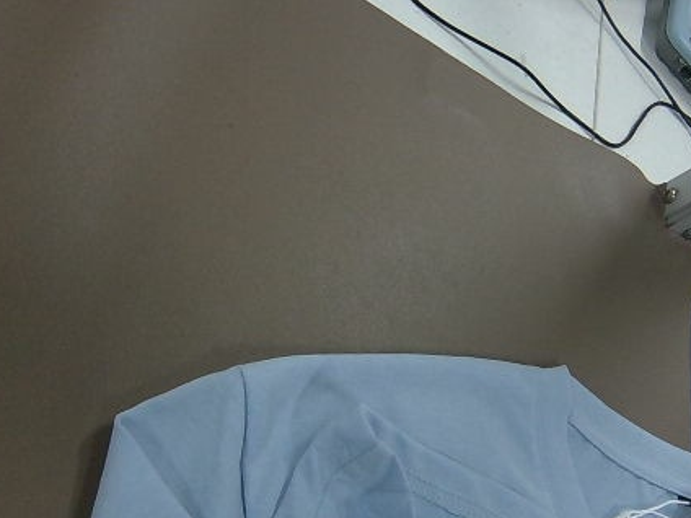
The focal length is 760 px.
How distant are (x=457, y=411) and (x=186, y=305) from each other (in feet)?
0.40

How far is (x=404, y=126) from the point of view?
14.58 inches

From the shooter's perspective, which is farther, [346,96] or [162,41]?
[346,96]

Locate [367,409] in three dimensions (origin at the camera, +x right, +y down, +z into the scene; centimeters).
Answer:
(0.9, 5.9, 29.6)

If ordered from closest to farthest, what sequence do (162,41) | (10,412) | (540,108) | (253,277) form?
(10,412) < (253,277) < (162,41) < (540,108)

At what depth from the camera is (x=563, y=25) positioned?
67.5 cm

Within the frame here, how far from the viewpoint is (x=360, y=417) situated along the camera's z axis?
29.4cm

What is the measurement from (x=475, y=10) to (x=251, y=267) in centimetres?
40.9

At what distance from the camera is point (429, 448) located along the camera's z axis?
30.3cm

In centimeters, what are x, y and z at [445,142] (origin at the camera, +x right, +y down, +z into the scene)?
(5.0, -5.9, 38.0)

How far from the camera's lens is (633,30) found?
73.2cm

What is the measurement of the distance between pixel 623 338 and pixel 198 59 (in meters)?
0.25

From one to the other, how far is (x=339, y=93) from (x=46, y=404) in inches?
7.58

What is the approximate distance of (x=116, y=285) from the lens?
0.881 ft

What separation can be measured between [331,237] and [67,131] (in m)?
0.11

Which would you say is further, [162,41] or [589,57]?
[589,57]

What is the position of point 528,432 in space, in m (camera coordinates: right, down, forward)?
(0.081, 0.076, 0.331)

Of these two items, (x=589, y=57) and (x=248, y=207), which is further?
(x=589, y=57)

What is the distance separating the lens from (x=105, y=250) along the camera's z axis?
10.69 inches

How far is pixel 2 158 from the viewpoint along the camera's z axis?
267mm

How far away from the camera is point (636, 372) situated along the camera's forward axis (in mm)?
380

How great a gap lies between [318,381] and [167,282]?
0.07 meters

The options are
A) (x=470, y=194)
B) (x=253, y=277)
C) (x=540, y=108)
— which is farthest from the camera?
(x=540, y=108)
